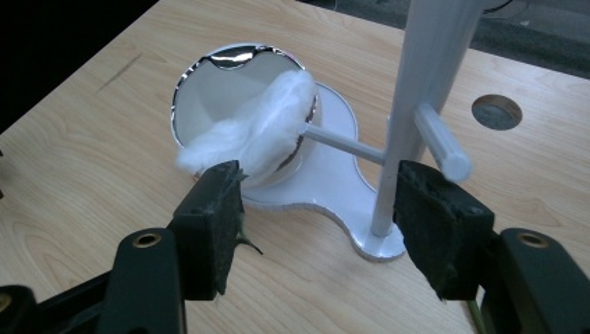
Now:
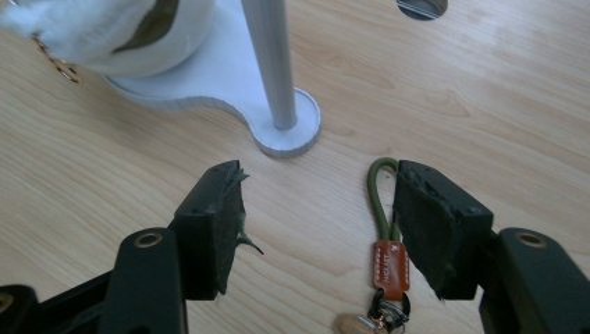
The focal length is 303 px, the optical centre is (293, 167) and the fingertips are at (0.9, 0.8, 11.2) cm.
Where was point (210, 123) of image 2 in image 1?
[311, 225]
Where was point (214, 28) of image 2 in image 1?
[316, 148]
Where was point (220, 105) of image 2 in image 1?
[320, 209]
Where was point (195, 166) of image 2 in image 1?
[298, 265]
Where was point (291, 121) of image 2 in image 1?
[388, 230]
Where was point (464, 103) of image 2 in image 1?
[553, 212]
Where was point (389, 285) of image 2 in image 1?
out of view
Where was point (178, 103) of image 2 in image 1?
[284, 208]
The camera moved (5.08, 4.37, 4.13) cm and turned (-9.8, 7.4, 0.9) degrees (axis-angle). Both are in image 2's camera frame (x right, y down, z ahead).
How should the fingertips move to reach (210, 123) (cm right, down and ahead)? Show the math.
Match in image 1: (311, 225)
Lens distortion: small
Corrected for the turn = (311, 225) rotated by (9.8, -7.4, -0.9) degrees = (272, 172)
Parallax in x = 272 - 210 = 62 px
Pixels from centre = 272 - 293 = -21 px
Depth = (focal length × move right - pixels from centre × move ahead) / parallax = (303 × 5.08 - (-21) × 4.13) / 62 = (1539.24 - (-86.73)) / 62 = 1625.97 / 62 = 26.2 cm
Right of the camera = (x - centre x) × depth / focal length = (210 - 293) × 26.2 / 303 = -7.2 cm
Down from the camera = (y - centre y) × depth / focal length = (123 - 167) × 26.2 / 303 = -3.8 cm
Offset = (right, down, depth) - fingertips = (-7.2, -3.8, 26.2) - (0.9, 0.8, 11.2) = (-8.1, -4.6, 15.0) cm
Between the fingers? no
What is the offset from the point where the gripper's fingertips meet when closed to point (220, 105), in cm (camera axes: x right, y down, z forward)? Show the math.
Match in image 1: (320, 209)
Lens distortion: small
Corrected for the turn = (320, 209) rotated by (9.8, -7.4, -0.9) degrees = (281, 157)
Parallax in x = 281 - 220 = 61 px
Pixels from centre = 281 - 293 = -12 px
Depth = (focal length × move right - pixels from centre × move ahead) / parallax = (303 × 5.08 - (-12) × 4.13) / 61 = (1539.24 - (-49.56)) / 61 = 1588.8 / 61 = 26.0 cm
Right of the camera = (x - centre x) × depth / focal length = (220 - 293) × 26.0 / 303 = -6.3 cm
Down from the camera = (y - centre y) × depth / focal length = (105 - 167) × 26.0 / 303 = -5.3 cm
Offset = (right, down, depth) - fingertips = (-6.3, -5.3, 26.0) - (0.9, 0.8, 11.2) = (-7.2, -6.1, 14.8) cm
Between the fingers? no
